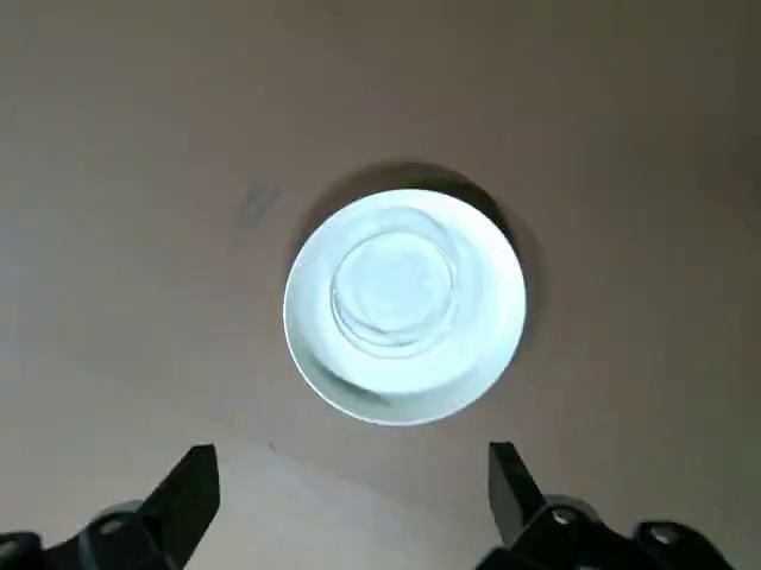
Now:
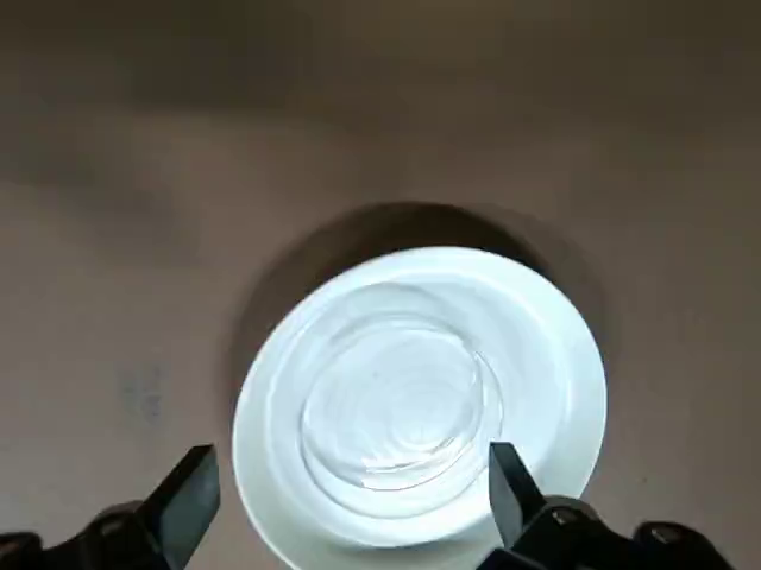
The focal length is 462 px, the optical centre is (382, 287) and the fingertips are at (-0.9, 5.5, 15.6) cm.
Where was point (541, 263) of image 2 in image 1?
[515, 241]
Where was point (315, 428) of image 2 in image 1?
[341, 279]
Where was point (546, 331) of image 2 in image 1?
[500, 287]
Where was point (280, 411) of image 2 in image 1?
[328, 256]
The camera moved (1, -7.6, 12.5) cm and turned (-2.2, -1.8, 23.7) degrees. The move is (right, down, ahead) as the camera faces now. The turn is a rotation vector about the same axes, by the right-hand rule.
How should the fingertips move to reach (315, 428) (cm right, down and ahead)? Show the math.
Same point in image 1: (341, 279)
Lens distortion: small
Corrected for the turn = (341, 279) rotated by (2.2, 1.8, -23.7) degrees = (352, 276)
Shift in y = 276 - 428 = -152 px
Pixels from centre = 276 - 287 = -11 px
Depth = (focal length * move down - pixels from centre * move ahead) / shift = (462 * (-7.6) - (-11) * 12.5) / (-152) = (-3511.2 - (-137.5)) / (-152) = -3373.7 / (-152) = 22.2 cm
Right of the camera = (x - centre x) * depth / focal length = (315 - 382) * 22.2 / 462 = -3.2 cm
Down from the camera = (y - centre y) * depth / focal length = (428 - 287) * 22.2 / 462 = 6.8 cm
Offset = (right, down, depth) - fingertips = (-3.2, 6.8, 22.2) - (-0.9, 5.5, 15.6) = (-2.3, 1.3, 6.6) cm
Between the fingers? no
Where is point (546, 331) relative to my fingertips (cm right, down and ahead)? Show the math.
Same point in image 1: (500, 287)
Lens distortion: small
Corrected for the turn = (500, 287) rotated by (2.2, 1.8, -23.7) degrees = (502, 219)
Shift in y = 219 - 331 = -112 px
Pixels from centre = 219 - 287 = -68 px
Depth = (focal length * move down - pixels from centre * move ahead) / shift = (462 * (-7.6) - (-68) * 12.5) / (-112) = (-3511.2 - (-850)) / (-112) = -2661.2 / (-112) = 23.8 cm
Right of the camera = (x - centre x) * depth / focal length = (546 - 382) * 23.8 / 462 = 8.4 cm
Down from the camera = (y - centre y) * depth / focal length = (331 - 287) * 23.8 / 462 = 2.3 cm
Offset = (right, down, depth) - fingertips = (8.4, 2.3, 23.8) - (-0.9, 5.5, 15.6) = (9.3, -3.2, 8.2) cm
Between the fingers? no
